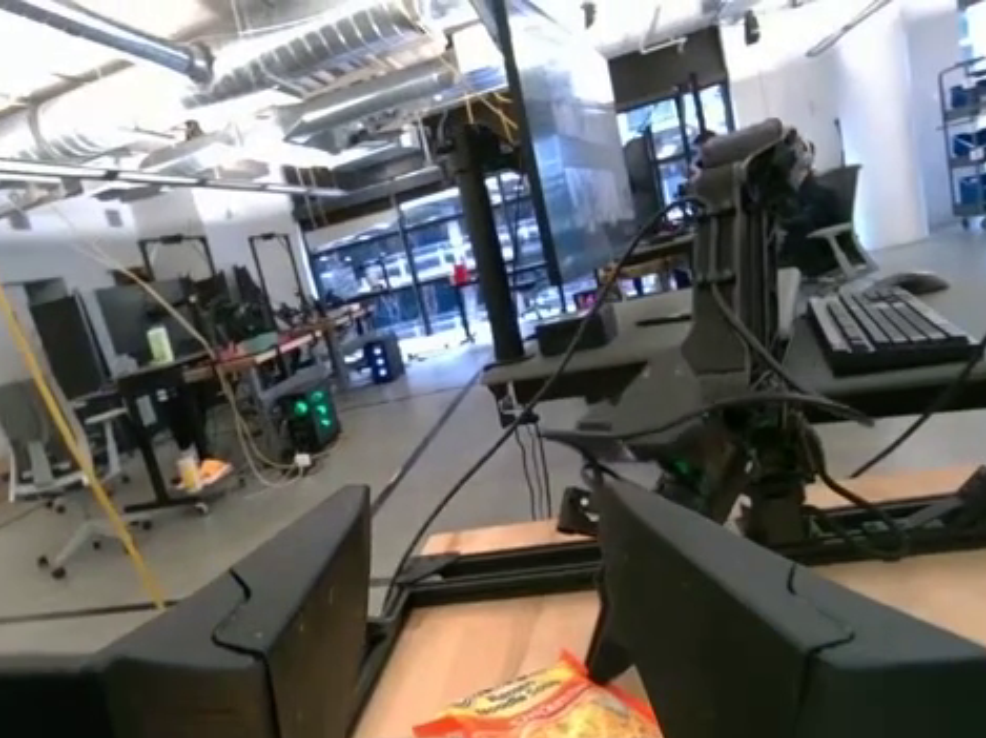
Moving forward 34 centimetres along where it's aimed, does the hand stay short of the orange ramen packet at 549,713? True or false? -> False
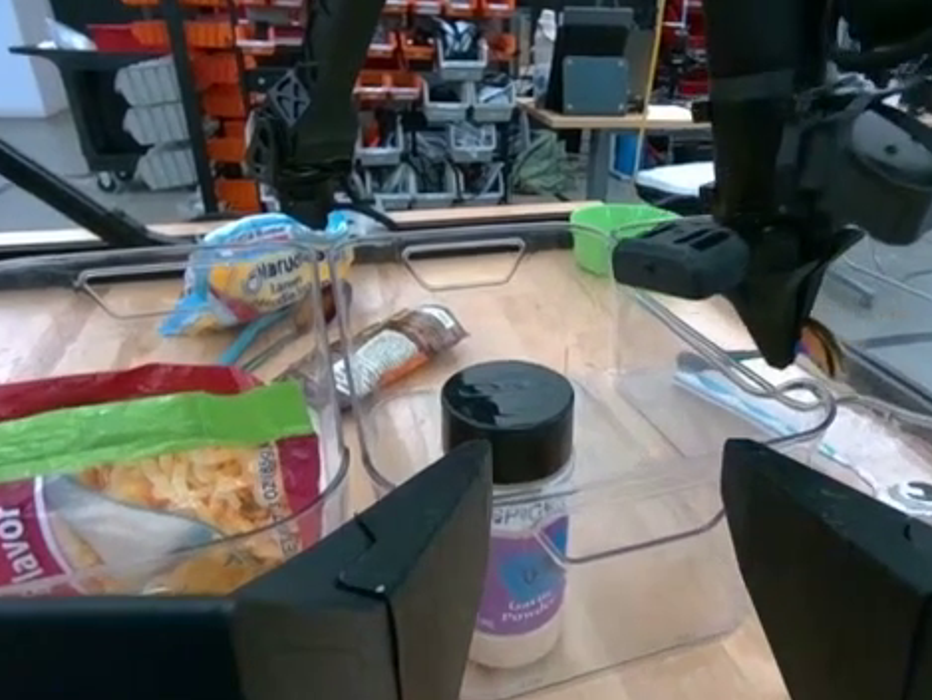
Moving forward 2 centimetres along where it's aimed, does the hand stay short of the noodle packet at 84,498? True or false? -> True
